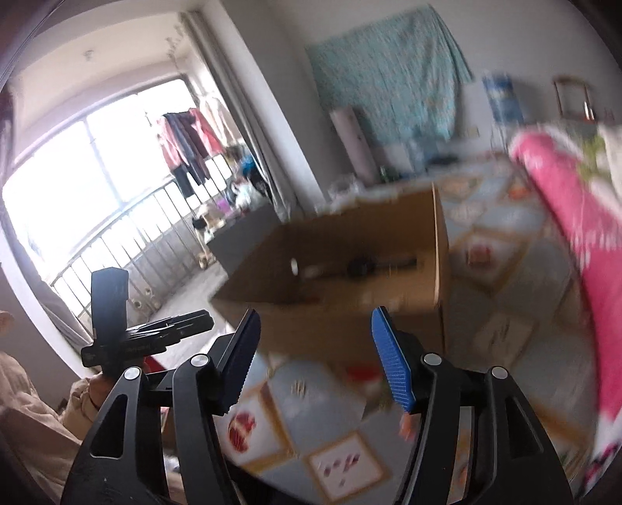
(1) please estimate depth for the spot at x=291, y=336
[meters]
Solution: ~0.24 meters
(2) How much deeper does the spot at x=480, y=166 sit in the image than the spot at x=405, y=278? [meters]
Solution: ~0.16 meters
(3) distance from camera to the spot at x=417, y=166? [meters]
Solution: ~1.80 meters
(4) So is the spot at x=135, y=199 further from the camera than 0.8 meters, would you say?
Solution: Yes
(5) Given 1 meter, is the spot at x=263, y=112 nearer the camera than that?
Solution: No
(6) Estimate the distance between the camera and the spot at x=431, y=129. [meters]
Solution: ~1.65 meters
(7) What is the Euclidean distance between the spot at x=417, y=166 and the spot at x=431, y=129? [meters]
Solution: ~0.37 meters
